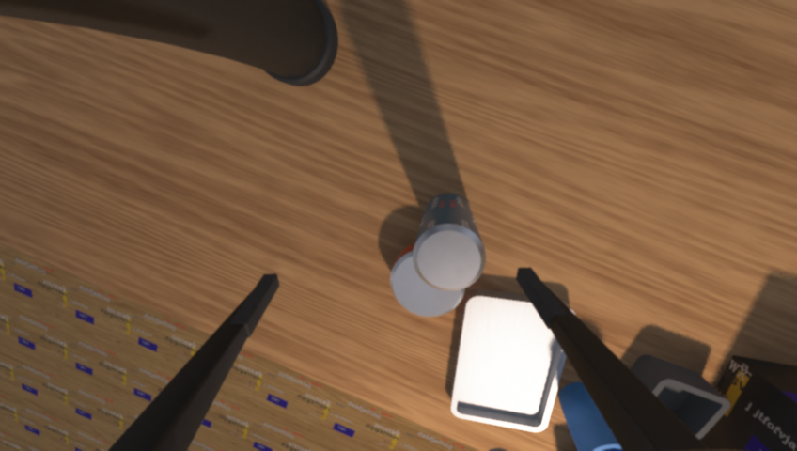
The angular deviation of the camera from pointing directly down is 18°.
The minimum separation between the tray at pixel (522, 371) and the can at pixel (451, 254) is 3 inches.
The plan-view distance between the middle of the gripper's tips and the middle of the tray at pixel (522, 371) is 9 inches.
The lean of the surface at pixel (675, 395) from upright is 90°.
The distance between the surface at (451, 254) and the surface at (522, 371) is 10 inches.
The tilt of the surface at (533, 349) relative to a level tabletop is 0°.
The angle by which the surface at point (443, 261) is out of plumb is 90°.
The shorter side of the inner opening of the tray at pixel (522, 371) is 4 inches.
